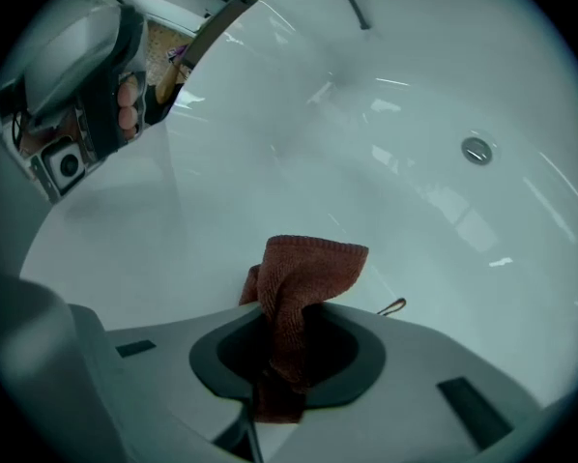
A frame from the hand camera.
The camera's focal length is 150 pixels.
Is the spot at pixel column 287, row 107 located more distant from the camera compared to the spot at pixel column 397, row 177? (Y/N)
Y
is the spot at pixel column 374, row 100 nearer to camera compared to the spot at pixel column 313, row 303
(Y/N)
N
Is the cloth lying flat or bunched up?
Bunched up
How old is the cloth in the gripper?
I can't tell the cloth's age from this photo.
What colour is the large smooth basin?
The basin is white, with a slightly bluish-green tint in this photo.
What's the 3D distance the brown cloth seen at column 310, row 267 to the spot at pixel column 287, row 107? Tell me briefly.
Close to 56.5 centimetres.
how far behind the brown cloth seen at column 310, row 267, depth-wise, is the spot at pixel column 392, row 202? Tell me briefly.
Something like 14.6 centimetres.
